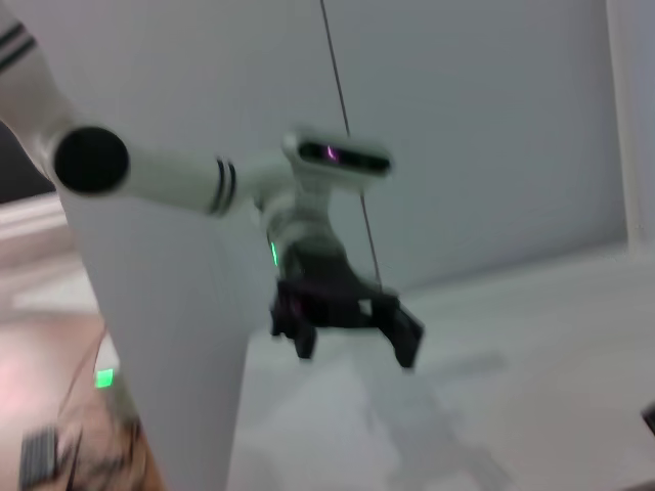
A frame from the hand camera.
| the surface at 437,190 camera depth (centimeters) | 86 |
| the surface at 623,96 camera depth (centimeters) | 83 |
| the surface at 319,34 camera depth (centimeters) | 77 |
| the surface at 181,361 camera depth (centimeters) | 89 |
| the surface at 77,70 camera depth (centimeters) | 74 |
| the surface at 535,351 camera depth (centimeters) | 67 |
